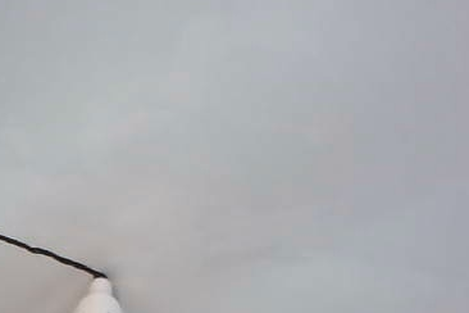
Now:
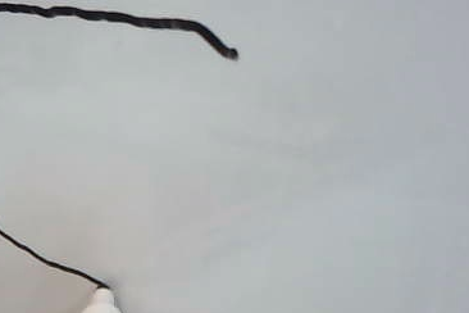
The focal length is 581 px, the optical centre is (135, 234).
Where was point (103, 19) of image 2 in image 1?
[71, 266]
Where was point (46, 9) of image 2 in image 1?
[32, 248]
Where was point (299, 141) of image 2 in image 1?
out of view
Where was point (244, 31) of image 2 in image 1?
[164, 301]
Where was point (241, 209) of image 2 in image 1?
out of view
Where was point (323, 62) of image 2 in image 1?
out of view
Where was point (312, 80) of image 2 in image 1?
out of view
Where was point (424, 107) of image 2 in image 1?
out of view
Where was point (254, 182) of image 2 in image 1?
out of view
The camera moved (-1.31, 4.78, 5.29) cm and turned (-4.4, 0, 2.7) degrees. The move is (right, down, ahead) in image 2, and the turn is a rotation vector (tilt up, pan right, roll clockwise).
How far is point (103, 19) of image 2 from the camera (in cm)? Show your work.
Same point in image 1: (71, 266)
Lens distortion: small
Corrected for the turn = (71, 266) rotated by (4.4, 0, -2.7) degrees = (72, 224)
Disparity in y = 224 - 19 = 205 px
Pixels from centre = 224 - 234 = -10 px
Depth = (focal length * move down - pixels from centre * move ahead) / disparity = (581 * 4.78 - (-10) * 5.29) / 205 = (2777.18 - (-52.9)) / 205 = 2830.08 / 205 = 13.8 cm
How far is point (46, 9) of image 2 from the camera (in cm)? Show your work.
Same point in image 1: (32, 248)
Lens distortion: small
Corrected for the turn = (32, 248) rotated by (4.4, 0, -2.7) degrees = (32, 208)
Disparity in y = 208 - 9 = 199 px
Pixels from centre = 208 - 234 = -26 px
Depth = (focal length * move down - pixels from centre * move ahead) / disparity = (581 * 4.78 - (-26) * 5.29) / 199 = (2777.18 - (-137.54)) / 199 = 2914.72 / 199 = 14.6 cm
